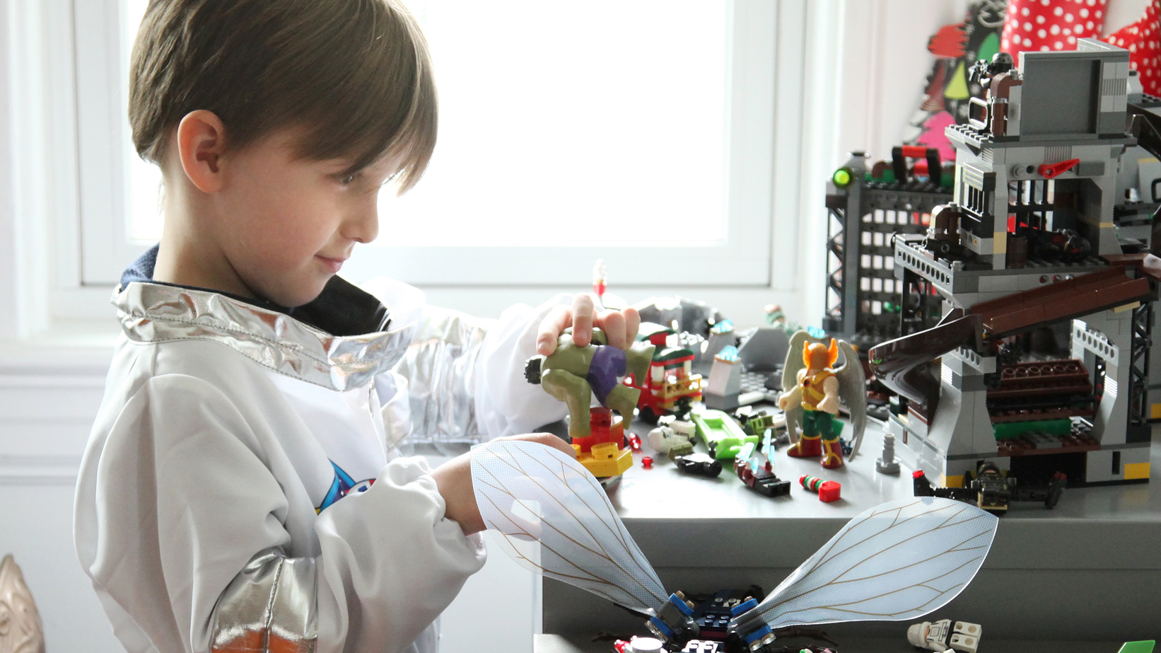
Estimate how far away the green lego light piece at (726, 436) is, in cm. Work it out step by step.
Edge pixels: (692, 409), (740, 453)
Actual size ≈ 4.7 cm
Size in pixels = sqrt((740 - 692)^2 + (453 - 409)^2) = 65 px
Focal length ≈ 1480 px
Distance = focal length * actual size / size in pixels = 1480 * 4.7 / 65 = 107.0 cm
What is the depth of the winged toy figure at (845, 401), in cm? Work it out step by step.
Edge pixels: (832, 338), (833, 452)
Actual size ≈ 8.1 cm
Size in pixels = sqrt((833 - 832)^2 + (452 - 338)^2) = 114 px
Distance = focal length * actual size / size in pixels = 1480 * 8.1 / 114 = 105.2 cm
